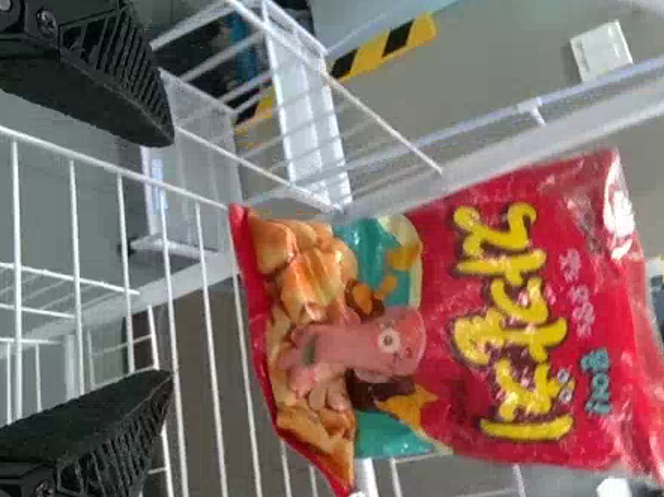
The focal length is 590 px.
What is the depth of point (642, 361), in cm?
29.1
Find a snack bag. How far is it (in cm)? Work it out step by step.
Pixel: (484, 316)
Opposite edges: (259, 374), (651, 315)
Span in the image = √((651 − 259)² + (374 − 315)²) = 396 px
True span ≈ 20.6 cm
Distance from the camera = focal length × true span / span in the image = 590 × 20.6 / 396 = 30.7 cm
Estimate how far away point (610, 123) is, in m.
0.348
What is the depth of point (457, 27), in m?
1.603
